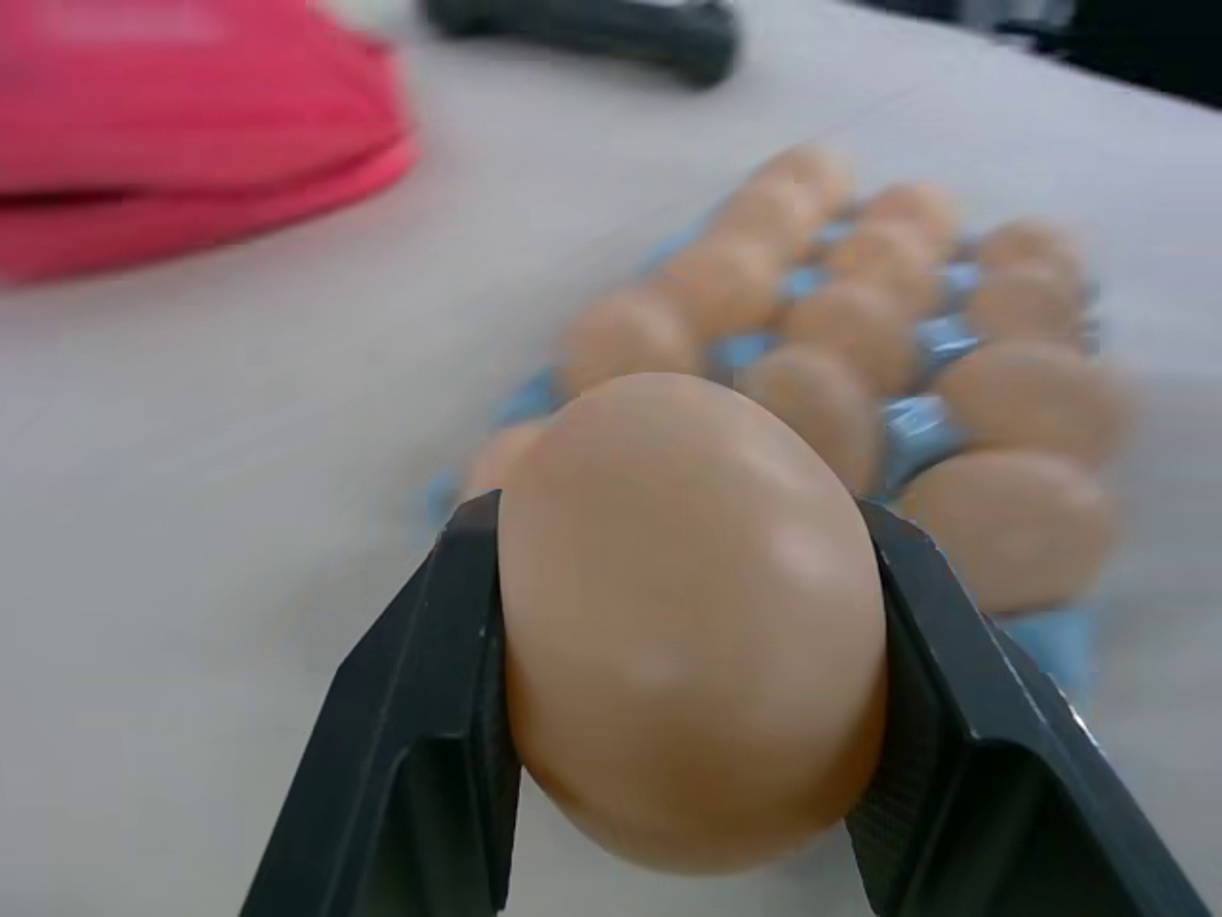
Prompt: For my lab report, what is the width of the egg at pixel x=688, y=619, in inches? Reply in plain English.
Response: In reality, the egg at pixel x=688, y=619 is 1.4 inches wide.

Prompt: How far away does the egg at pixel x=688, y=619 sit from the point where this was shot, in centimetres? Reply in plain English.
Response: Relative to the camera, the egg at pixel x=688, y=619 sits at a depth of 6.3 centimetres.

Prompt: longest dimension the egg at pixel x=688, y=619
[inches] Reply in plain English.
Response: The longest side of the egg at pixel x=688, y=619 is approximately 1.9 inches.

